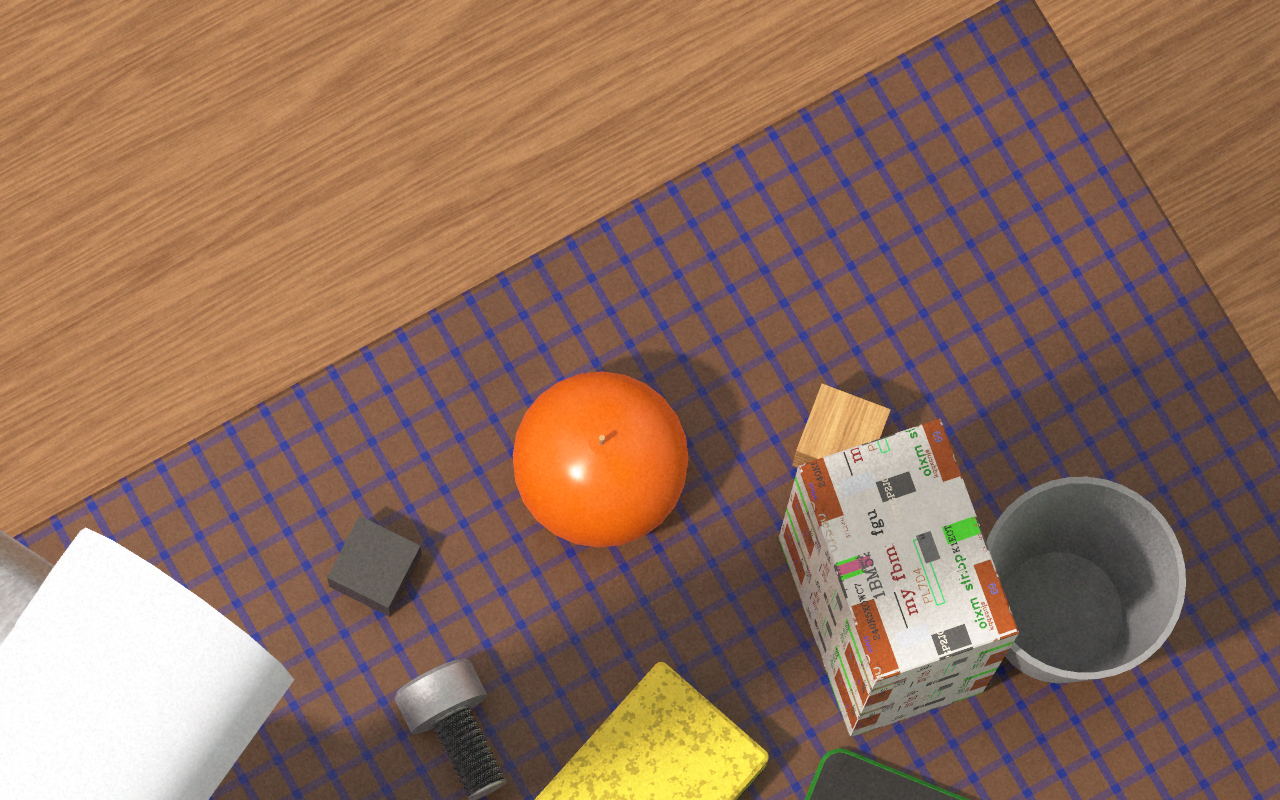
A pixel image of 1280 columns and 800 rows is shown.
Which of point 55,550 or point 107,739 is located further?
point 55,550

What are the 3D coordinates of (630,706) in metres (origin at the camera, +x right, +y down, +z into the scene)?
(-0.004, 0.137, 2.036)

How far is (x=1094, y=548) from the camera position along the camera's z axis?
2065mm

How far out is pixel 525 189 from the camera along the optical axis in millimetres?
3092

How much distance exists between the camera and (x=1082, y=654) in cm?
207.0

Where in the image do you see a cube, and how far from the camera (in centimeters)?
(839, 425), 206.1 centimeters

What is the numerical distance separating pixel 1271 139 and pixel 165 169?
75.4 centimetres

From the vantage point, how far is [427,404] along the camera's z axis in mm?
2093

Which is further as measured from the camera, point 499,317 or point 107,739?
point 499,317

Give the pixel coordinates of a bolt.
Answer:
(453, 722)

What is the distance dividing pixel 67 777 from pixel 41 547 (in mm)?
872

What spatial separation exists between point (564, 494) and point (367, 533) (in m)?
0.098

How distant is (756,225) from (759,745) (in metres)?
0.249

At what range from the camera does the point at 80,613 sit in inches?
48.28

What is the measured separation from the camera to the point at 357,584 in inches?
80.69

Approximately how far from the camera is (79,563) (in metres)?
1.237

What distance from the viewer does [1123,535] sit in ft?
6.668

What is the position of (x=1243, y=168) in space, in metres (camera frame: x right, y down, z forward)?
(0.412, -0.158, 3.107)

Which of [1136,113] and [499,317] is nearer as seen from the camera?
[499,317]
